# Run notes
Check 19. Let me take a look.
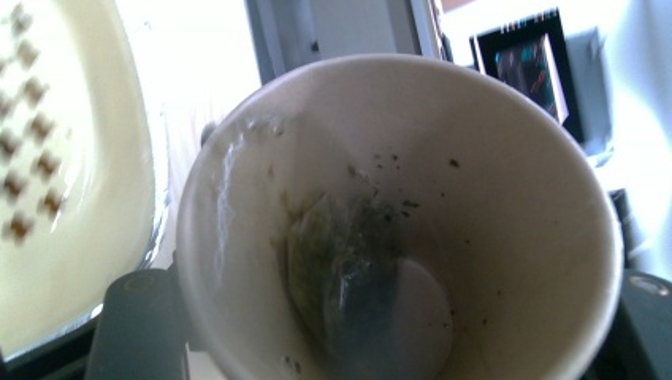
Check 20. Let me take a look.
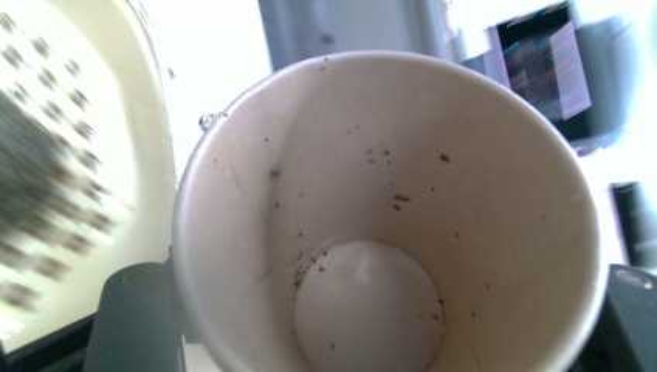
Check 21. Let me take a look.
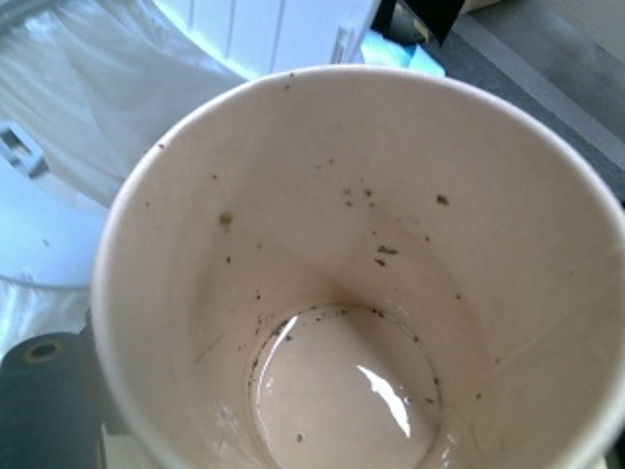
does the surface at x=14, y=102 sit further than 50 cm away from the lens No.
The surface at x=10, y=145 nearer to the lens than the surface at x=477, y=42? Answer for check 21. Yes.
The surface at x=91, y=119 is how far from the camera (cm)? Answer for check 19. ~12.6 cm.
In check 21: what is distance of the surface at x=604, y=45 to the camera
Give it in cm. ~136.6 cm.
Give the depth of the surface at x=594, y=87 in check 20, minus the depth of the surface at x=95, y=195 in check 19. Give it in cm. 157.3 cm.
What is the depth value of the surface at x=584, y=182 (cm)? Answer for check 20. ~6.5 cm.
